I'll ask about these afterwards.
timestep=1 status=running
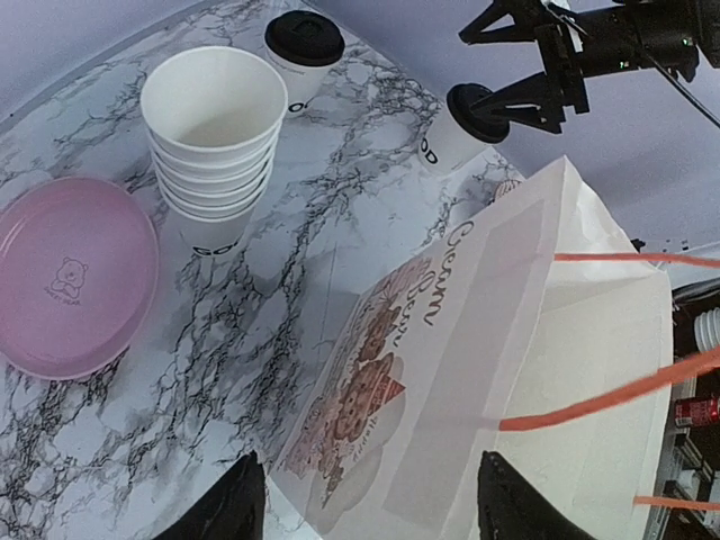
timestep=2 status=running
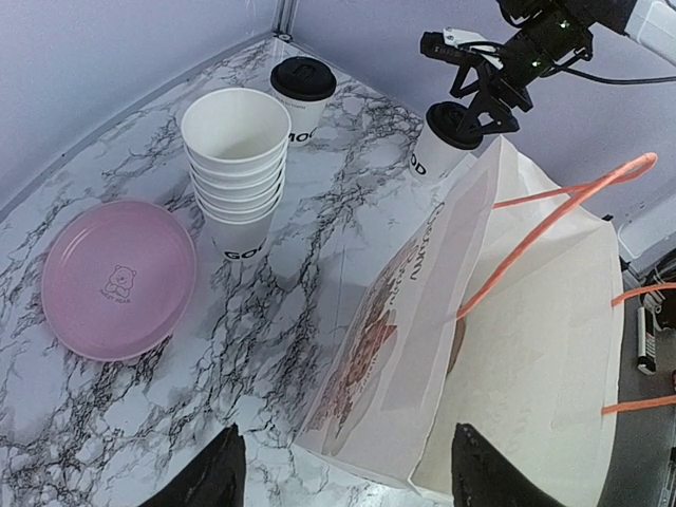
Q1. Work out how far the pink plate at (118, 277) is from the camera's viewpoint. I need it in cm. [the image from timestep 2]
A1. 36.2 cm

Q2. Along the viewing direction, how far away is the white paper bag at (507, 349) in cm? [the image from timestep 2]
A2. 27.2 cm

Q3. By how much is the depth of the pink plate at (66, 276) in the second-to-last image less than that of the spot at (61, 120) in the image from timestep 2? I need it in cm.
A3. 10.2 cm

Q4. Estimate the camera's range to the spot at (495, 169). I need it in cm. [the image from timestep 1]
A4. 56.0 cm

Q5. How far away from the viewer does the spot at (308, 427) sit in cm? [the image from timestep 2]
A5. 31.2 cm

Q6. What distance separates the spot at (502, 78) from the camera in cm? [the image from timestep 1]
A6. 54.7 cm

